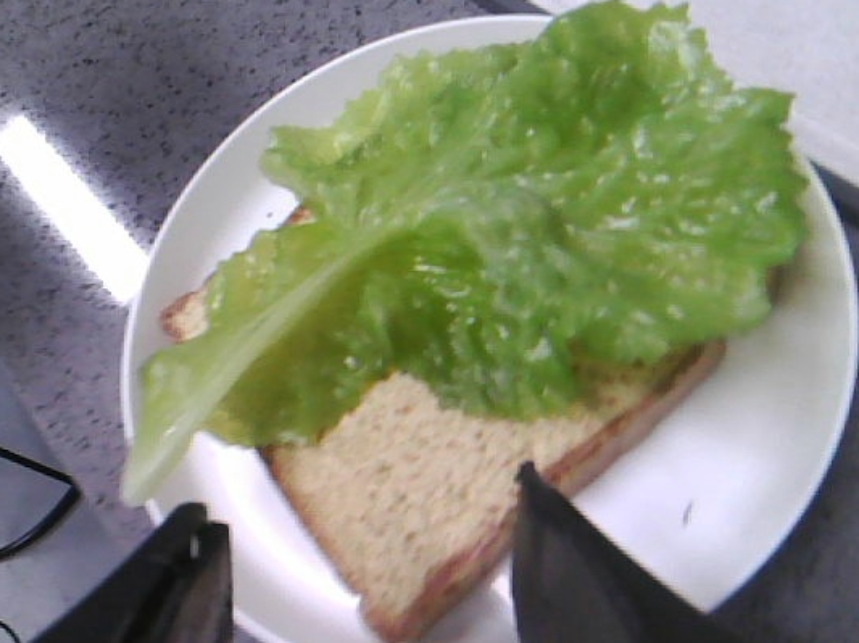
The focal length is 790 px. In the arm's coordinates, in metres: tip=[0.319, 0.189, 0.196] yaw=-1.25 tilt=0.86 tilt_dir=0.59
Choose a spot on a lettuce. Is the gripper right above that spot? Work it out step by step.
Lettuce: at (572, 195)
Going straight down, the gripper lands at: (469, 616)
Offset right in the image ≈ 0.037 m
Offset up in the image ≈ 0.086 m
Image right, in the arm's axes = (cos(yaw), sin(yaw)) = (cos(-1.25), sin(-1.25)) = (0.315, -0.949)
Image up, in the arm's axes = (-sin(yaw), cos(yaw)) = (0.949, 0.315)
Move = offset right × image right + offset up × image up = 0.037 × (0.315, -0.949) + 0.086 × (0.949, 0.315) = (0.093, -0.008) m
Target = tip + move = (0.319, 0.189) + (0.093, -0.008) = (0.412, 0.181) m
Length of the move = √(0.093² + (-0.008)²) = 0.093 m
Lined up (within 0.02 m)? 0.093 ≥ 0.02, so no
